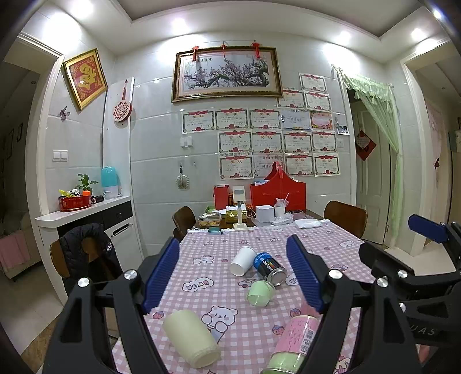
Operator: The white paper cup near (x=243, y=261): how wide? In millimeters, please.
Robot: 59 mm.
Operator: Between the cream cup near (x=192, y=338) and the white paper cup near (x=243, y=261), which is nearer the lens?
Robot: The cream cup.
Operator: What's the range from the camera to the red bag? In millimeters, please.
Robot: 1255 mm.
